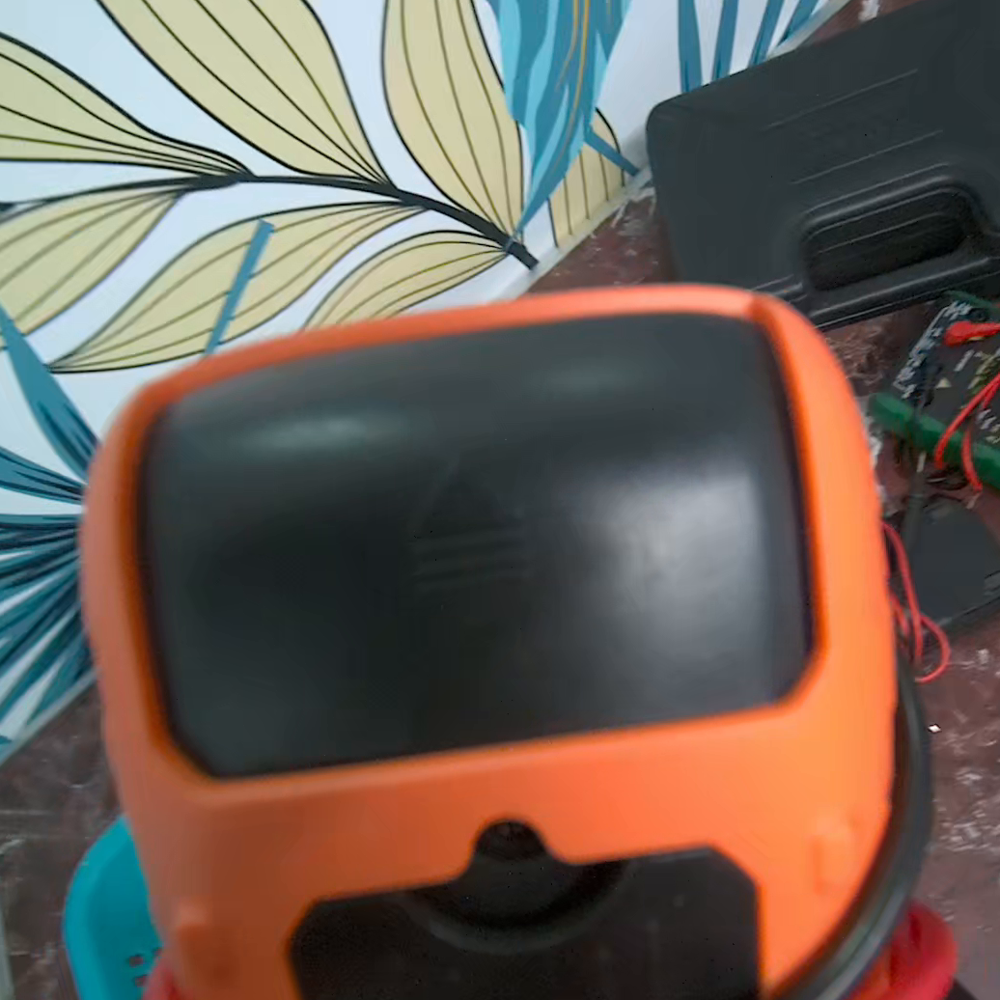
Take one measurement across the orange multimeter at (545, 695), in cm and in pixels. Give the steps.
Real span ~ 7.0 cm
Opposite edges: (112, 763), (893, 642)
Apparent span = sqrt((893 - 112)**2 + (763 - 642)**2) = 790 px
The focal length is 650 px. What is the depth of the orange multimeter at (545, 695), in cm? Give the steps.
Depth = focal length * real span / apparent span = 650 * 7.0 / 790 = 5.8 cm
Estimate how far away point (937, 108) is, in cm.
37.4
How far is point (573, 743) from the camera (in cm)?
5.4
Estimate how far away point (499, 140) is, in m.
0.465
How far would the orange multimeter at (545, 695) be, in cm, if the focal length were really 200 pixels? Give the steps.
Depth = focal length * real span / apparent span = 200 * 7.0 / 790 = 1.8 cm
